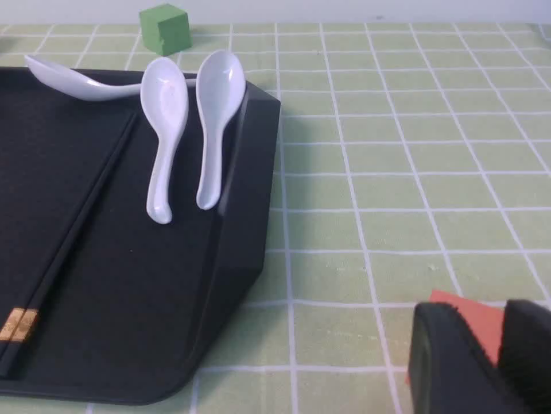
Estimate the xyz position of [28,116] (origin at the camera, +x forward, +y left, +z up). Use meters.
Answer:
(0.425, 0.201, 0.074)

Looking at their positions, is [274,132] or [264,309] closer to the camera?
[264,309]

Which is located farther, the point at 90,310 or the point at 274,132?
the point at 274,132

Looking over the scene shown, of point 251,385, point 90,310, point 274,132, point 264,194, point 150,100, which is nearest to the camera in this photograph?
point 251,385

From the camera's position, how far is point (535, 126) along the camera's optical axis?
424mm

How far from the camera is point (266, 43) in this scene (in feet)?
1.74

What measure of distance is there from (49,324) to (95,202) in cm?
9.8

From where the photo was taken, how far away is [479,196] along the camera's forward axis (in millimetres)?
360

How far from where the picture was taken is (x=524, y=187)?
0.37 m

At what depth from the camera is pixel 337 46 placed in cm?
52.7

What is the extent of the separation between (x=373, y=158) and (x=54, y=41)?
0.35 metres

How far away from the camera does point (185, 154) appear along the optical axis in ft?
1.28

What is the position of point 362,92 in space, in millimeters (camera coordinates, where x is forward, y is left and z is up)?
(462, -76, 100)

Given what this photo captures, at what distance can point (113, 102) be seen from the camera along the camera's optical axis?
44.4 cm

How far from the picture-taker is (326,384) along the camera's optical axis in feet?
0.84

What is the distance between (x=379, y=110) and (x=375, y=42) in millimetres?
127

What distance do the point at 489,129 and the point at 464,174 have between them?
67mm

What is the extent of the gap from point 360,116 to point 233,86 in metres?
0.11

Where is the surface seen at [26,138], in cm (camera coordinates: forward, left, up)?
(40.3, 19.3, 5.3)

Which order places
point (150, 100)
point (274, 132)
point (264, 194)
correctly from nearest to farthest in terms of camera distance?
1. point (264, 194)
2. point (274, 132)
3. point (150, 100)

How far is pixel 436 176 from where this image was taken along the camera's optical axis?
37.6 cm

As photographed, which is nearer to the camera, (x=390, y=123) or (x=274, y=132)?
(x=274, y=132)

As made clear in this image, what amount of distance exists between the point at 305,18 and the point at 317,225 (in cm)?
31.9
